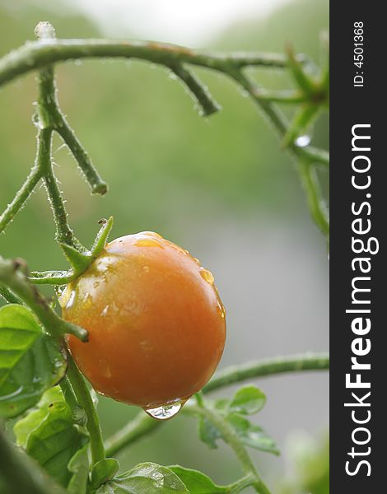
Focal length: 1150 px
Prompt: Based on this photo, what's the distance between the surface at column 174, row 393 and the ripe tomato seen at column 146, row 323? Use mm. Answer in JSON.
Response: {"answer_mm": 15}

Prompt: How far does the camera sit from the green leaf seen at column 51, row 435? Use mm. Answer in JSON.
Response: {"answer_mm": 202}

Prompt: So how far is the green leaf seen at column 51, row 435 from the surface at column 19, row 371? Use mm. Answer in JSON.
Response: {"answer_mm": 15}

